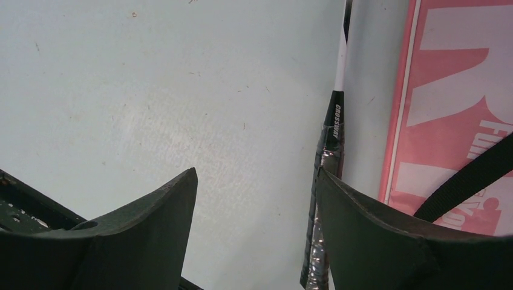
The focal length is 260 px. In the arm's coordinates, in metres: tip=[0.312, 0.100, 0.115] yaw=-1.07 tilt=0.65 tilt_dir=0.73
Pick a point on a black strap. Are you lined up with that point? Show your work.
Black strap: at (490, 166)
Where the gripper would land if lowered vertically: (275, 134)
Error right in the picture ~ 0.159 m
Error up in the picture ~ -0.007 m
Picture right, in the arm's axes = (cos(yaw), sin(yaw)) = (cos(-1.07), sin(-1.07)) = (0.480, -0.877)
Picture up, in the arm's axes = (-sin(yaw), cos(yaw)) = (0.877, 0.480)
Move = error right * picture right + error up * picture up = 0.159 * (0.480, -0.877) + (-0.007) * (0.877, 0.480) = (0.070, -0.143) m
Goal = tip + move = (0.312, 0.100) + (0.070, -0.143) = (0.382, -0.043) m
Distance to move = sqrt(0.070**2 + (-0.143)**2) = 0.159 m
Lined up (within 0.02 m)? 0.159 >= 0.02, so no
